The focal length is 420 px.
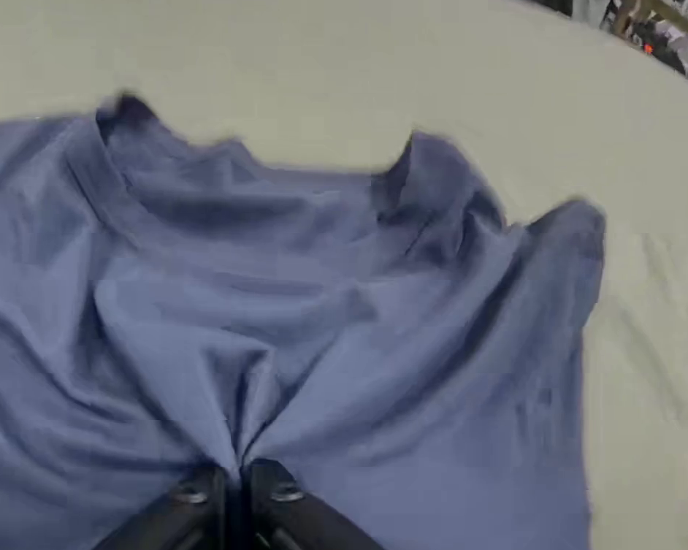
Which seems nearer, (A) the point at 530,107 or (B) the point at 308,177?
(B) the point at 308,177

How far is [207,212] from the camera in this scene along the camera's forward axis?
16.0 cm

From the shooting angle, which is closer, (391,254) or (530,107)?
(391,254)

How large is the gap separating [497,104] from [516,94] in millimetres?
50

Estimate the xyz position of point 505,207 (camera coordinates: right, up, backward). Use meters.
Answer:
(0.100, 0.040, -0.244)

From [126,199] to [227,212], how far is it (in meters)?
0.043

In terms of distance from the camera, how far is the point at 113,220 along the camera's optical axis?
0.147 meters

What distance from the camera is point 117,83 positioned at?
233 millimetres

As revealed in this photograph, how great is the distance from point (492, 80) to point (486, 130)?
0.111 m

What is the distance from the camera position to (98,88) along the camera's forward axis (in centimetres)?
22.6

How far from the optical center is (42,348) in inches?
4.36

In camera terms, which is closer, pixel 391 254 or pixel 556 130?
pixel 391 254

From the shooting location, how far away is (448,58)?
1.226ft

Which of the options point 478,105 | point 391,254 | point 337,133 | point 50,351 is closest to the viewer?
point 50,351

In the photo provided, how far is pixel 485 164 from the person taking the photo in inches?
10.46

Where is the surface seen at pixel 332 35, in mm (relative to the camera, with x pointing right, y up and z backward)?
(1, 217, -342)

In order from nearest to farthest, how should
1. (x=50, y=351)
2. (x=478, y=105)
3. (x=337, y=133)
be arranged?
(x=50, y=351)
(x=337, y=133)
(x=478, y=105)

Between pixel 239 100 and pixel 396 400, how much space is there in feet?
0.665

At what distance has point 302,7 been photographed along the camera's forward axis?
1.244 feet

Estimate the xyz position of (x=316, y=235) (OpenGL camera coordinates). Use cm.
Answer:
(-1.1, 1.6, -17.2)

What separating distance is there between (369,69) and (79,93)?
8.65 inches

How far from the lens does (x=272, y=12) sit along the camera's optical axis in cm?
35.4

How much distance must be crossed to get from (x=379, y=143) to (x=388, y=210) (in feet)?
0.260
